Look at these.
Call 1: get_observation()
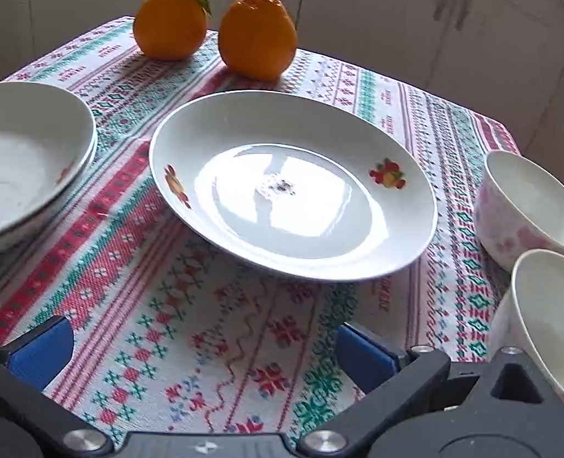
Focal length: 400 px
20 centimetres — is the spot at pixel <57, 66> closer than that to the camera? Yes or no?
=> no
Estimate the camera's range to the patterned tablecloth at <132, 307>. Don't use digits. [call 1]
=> eighteen centimetres
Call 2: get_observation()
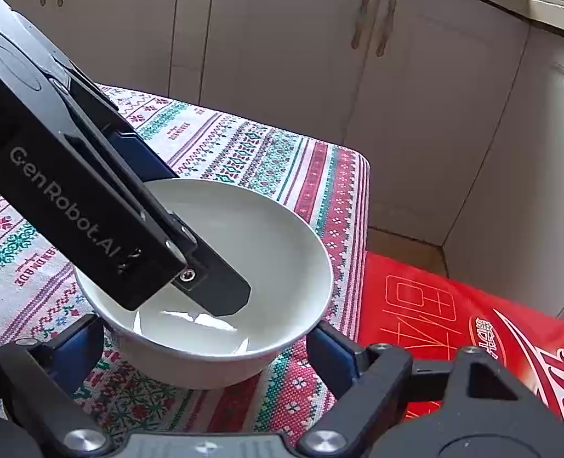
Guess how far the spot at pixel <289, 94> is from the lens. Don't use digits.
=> ninety-six centimetres
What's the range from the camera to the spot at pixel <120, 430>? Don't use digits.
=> fifteen centimetres
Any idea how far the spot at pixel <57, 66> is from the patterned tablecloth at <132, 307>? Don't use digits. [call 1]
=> thirty centimetres
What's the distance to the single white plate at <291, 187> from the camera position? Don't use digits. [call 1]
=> twenty-eight centimetres
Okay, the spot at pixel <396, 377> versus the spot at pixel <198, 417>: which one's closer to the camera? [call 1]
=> the spot at pixel <396, 377>
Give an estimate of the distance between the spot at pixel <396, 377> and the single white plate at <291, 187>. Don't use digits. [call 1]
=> twenty centimetres
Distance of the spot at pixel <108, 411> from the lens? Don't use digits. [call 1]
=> fourteen centimetres
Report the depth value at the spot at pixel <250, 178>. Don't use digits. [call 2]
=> thirty-four centimetres
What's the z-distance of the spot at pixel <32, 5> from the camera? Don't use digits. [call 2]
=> eighty-five centimetres
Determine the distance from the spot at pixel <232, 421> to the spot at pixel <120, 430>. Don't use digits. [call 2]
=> five centimetres
